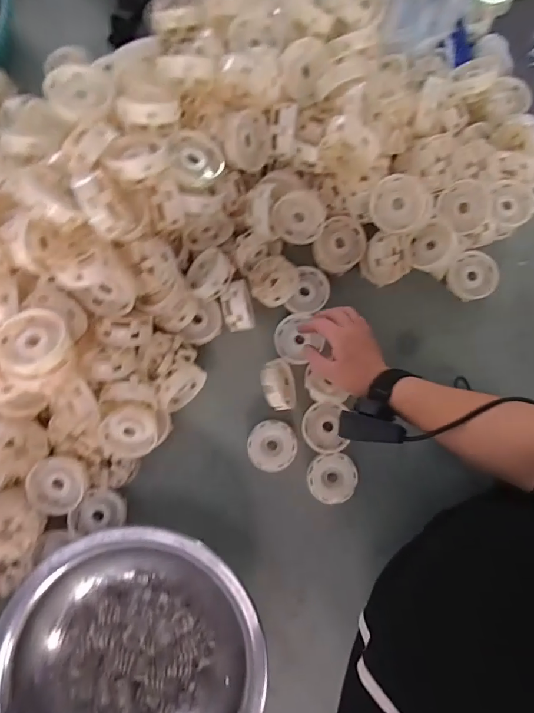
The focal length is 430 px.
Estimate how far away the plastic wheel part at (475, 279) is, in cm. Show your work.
Edges: (445, 275), (499, 275)
Actual size ≈ 7.9 cm
Size in the image = 499 - 445 = 54 px
Distance from the camera = focal length * actual size / size in the image = 430 * 7.9 / 54 = 62.9 cm
